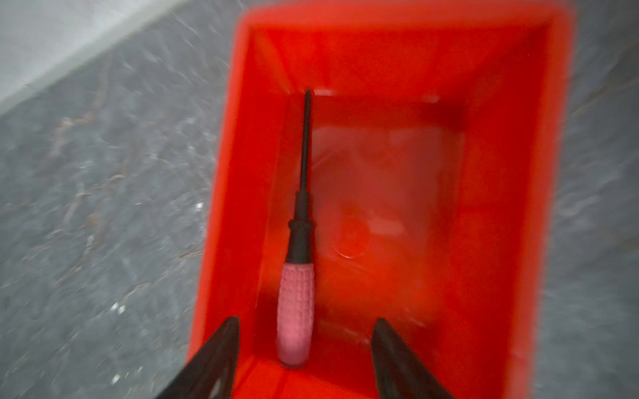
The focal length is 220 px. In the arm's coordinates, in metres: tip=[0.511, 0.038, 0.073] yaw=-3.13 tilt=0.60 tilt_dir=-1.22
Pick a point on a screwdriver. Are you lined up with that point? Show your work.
Screwdriver: pixel (296, 301)
Spot straight below the gripper: (324, 288)
Error right in the picture ≈ -0.013 m
Error up in the picture ≈ -0.002 m
Picture right, in the arm's axes = (cos(yaw), sin(yaw)) = (cos(-3.13), sin(-3.13)) = (-1.000, -0.012)
Picture up, in the arm's axes = (-sin(yaw), cos(yaw)) = (0.012, -1.000)
Move = error right × picture right + error up × picture up = -0.013 × (-1.000, -0.012) + (-0.002) × (0.012, -1.000) = (0.013, 0.002) m
Target = tip + move = (0.511, 0.038) + (0.013, 0.002) = (0.524, 0.040) m
Distance to move = √(0.013² + 0.002²) = 0.013 m
Lined up (within 0.02 m)? 0.013 < 0.02, so yes
